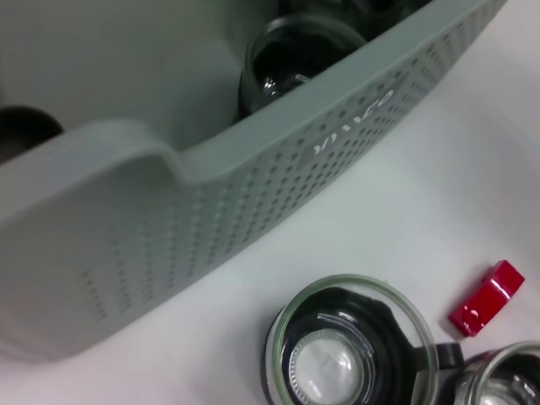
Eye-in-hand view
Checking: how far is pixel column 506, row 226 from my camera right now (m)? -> 0.335
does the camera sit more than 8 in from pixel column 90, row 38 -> yes
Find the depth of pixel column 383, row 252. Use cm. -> 31.2
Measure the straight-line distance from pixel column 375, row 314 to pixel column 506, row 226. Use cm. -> 12.0
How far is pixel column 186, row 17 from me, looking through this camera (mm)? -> 351
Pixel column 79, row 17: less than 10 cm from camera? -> no
